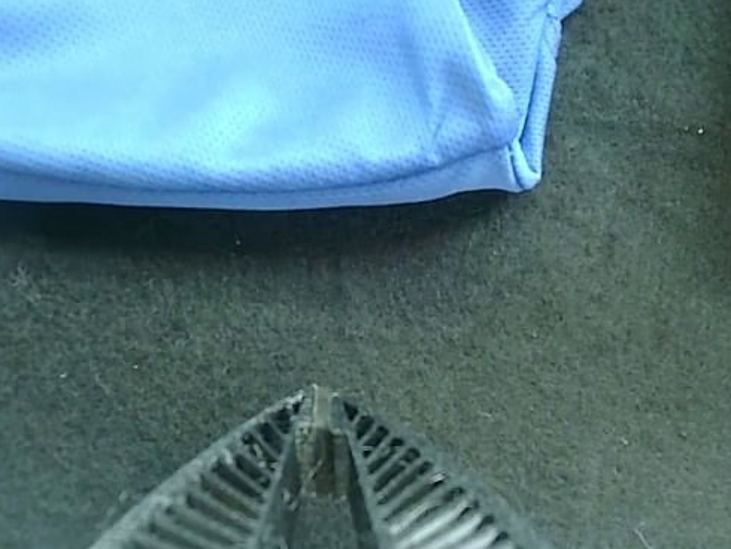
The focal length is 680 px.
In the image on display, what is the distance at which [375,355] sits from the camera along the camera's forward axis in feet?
0.486

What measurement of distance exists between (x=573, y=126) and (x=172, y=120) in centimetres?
9.5

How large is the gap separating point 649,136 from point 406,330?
79 mm

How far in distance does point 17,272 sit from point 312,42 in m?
0.080

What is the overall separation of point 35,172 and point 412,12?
0.275 ft

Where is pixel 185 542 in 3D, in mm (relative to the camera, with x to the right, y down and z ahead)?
(-24, 35, 88)

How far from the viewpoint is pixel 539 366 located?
0.152m

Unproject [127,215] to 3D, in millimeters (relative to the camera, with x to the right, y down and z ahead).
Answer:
(-53, -13, 150)

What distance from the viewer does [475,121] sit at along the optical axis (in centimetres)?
14.0

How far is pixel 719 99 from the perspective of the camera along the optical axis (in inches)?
6.90

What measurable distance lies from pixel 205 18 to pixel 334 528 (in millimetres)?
111

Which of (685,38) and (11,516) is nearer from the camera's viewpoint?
(11,516)

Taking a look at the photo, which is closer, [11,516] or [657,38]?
[11,516]

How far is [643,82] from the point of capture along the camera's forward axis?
0.174m

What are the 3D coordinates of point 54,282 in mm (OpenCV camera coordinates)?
(-66, 2, 144)

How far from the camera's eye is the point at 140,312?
0.475ft

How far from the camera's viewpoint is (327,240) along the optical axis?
15.3cm

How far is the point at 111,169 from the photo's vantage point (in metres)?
0.137

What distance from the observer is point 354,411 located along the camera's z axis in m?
0.120

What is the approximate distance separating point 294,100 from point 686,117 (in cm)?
10.0
